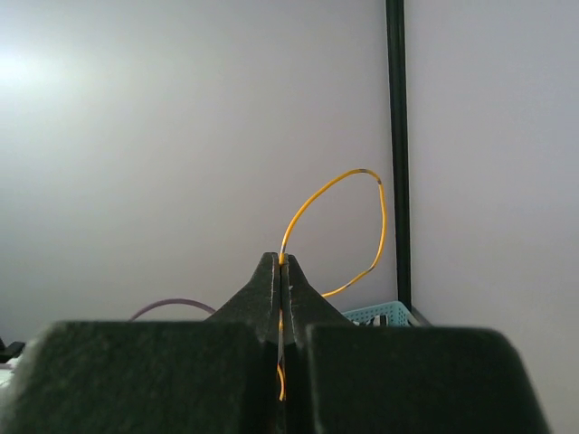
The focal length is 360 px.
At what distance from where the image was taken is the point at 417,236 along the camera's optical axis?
3.168ft

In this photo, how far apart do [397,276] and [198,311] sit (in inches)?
22.87

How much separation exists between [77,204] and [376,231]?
754mm

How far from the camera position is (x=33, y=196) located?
769 mm

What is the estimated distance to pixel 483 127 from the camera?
66.2cm

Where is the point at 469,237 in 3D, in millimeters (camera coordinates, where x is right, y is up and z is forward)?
(388, -40, 773)

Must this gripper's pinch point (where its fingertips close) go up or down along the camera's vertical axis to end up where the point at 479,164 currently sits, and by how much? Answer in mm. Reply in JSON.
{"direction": "up", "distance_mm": 126}

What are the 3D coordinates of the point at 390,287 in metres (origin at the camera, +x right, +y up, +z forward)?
(0.298, -0.208, 1.073)

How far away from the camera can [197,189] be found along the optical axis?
0.846 metres

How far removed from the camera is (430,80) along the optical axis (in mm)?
768

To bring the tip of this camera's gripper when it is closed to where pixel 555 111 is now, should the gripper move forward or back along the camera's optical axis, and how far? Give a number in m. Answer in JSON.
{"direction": "forward", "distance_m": 0.377}

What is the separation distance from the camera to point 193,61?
772 millimetres

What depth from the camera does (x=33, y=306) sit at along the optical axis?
2.725ft

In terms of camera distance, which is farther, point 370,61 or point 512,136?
point 370,61

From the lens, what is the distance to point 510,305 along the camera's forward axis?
709 millimetres

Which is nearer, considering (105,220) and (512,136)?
(512,136)

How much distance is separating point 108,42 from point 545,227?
90.3cm

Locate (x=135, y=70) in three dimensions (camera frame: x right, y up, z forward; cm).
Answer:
(-33.4, 31.8, 75.2)

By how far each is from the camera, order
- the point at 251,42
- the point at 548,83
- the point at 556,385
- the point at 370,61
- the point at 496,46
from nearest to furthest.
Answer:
the point at 548,83 → the point at 496,46 → the point at 556,385 → the point at 251,42 → the point at 370,61

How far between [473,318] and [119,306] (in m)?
0.855

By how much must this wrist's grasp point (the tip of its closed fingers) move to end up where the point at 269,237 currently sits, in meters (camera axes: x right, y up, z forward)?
(-0.052, -0.029, 0.770)

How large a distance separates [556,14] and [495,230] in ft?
1.220

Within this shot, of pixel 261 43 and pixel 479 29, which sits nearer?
pixel 479 29

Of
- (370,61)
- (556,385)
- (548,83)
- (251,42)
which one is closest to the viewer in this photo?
(548,83)

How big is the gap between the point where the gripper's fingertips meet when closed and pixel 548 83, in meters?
0.586

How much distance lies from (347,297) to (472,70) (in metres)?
0.662

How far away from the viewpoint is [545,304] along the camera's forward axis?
628mm
